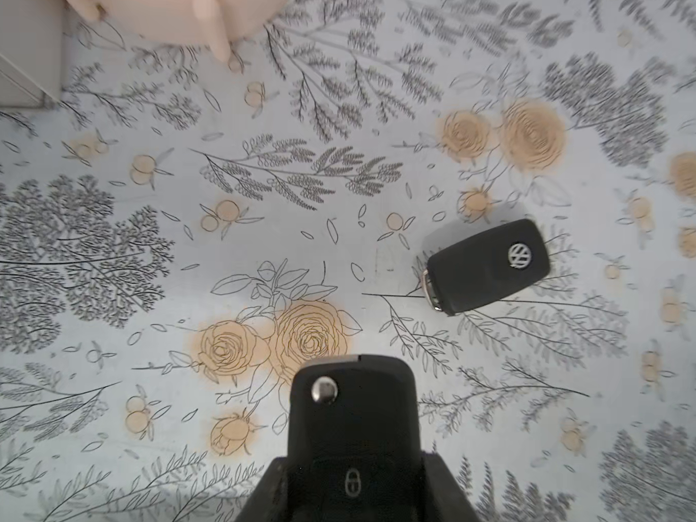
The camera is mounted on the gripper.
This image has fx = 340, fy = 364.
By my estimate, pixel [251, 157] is 19 centimetres from the camera.
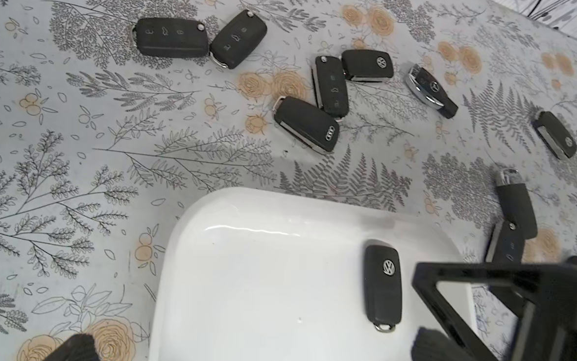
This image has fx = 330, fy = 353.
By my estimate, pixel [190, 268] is 26 centimetres from the camera.
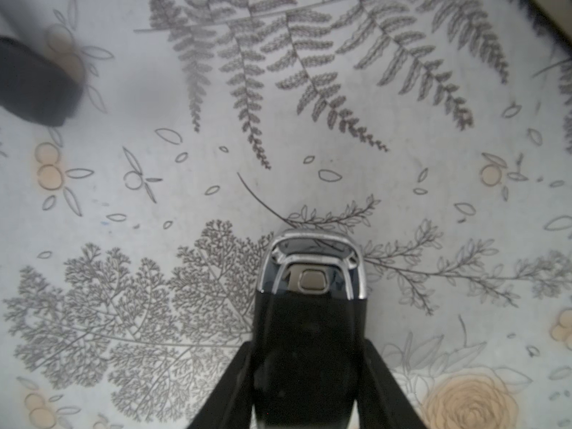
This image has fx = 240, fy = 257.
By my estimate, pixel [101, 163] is 10 centimetres from the camera.
